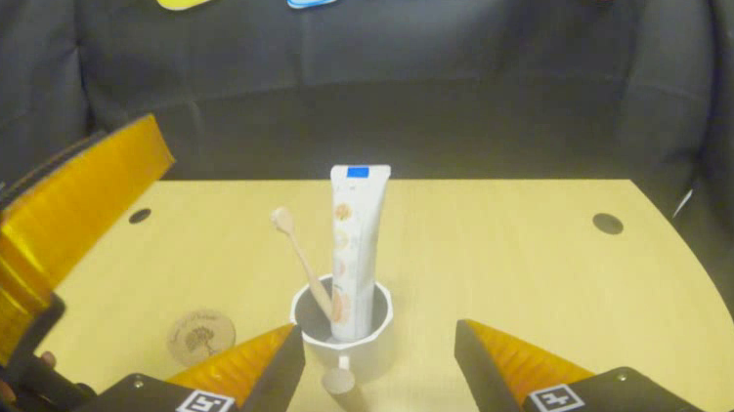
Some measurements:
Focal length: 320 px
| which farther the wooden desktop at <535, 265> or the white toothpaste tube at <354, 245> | the wooden desktop |
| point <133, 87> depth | 65.1 cm |
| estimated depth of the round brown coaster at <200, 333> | 33.2 cm |
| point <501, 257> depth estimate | 40.3 cm |
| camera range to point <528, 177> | 62.1 cm |
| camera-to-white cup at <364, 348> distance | 22.5 cm |
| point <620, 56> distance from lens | 39.4 cm |
